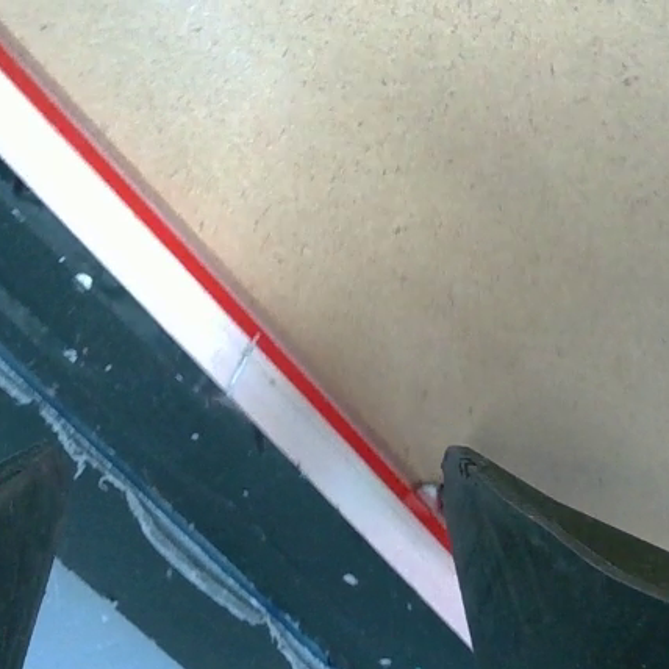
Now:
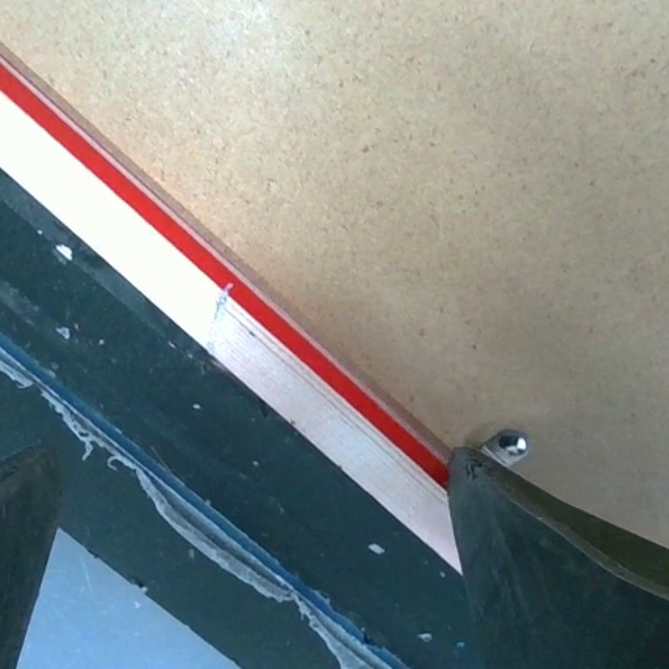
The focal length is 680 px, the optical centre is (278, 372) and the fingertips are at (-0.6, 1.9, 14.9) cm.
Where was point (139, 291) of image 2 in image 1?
[158, 324]
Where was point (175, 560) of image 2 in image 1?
[151, 578]
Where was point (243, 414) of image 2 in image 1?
[240, 448]
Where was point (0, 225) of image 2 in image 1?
[21, 248]
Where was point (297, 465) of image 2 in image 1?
[286, 498]
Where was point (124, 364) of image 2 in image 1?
[127, 391]
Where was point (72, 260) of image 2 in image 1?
[91, 289]
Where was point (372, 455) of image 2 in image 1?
[362, 496]
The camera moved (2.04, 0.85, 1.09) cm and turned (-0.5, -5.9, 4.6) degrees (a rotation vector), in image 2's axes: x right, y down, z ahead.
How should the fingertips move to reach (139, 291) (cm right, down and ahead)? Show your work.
Same point in image 1: (158, 324)
Lens distortion: small
Corrected for the turn = (158, 324) rotated by (0.5, 5.9, -4.6) degrees = (225, 326)
Parallax in x = 225 - 139 = 86 px
Pixels from centre = 225 - 278 = -53 px
Depth = (focal length * move right - pixels from centre * move ahead) / parallax = (680 * 2.04 - (-53) * 1.09) / 86 = (1387.2 - (-57.77)) / 86 = 1444.97 / 86 = 16.8 cm
Right of the camera = (x - centre x) * depth / focal length = (139 - 278) * 16.8 / 680 = -3.4 cm
Down from the camera = (y - centre y) * depth / focal length = (291 - 372) * 16.8 / 680 = -2.0 cm
Offset = (right, down, depth) - fingertips = (-3.4, -2.0, 16.8) - (-0.6, 1.9, 14.9) = (-2.8, -3.9, 1.9) cm
Would closing now pinch that exact spot? no
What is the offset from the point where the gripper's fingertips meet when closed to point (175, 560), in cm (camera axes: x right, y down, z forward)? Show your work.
Same point in image 1: (151, 578)
Lens distortion: small
Corrected for the turn = (151, 578) rotated by (0.5, 5.9, -4.6) degrees = (239, 576)
Parallax in x = 239 - 175 = 64 px
Pixels from centre = 239 - 278 = -39 px
Depth = (focal length * move right - pixels from centre * move ahead) / parallax = (680 * 2.04 - (-39) * 1.09) / 64 = (1387.2 - (-42.51)) / 64 = 1429.71 / 64 = 22.3 cm
Right of the camera = (x - centre x) * depth / focal length = (175 - 278) * 22.3 / 680 = -3.4 cm
Down from the camera = (y - centre y) * depth / focal length = (560 - 372) * 22.3 / 680 = 6.2 cm
Offset = (right, down, depth) - fingertips = (-3.4, 6.2, 22.3) - (-0.6, 1.9, 14.9) = (-2.8, 4.3, 7.4) cm
Would closing now pinch that exact spot? no
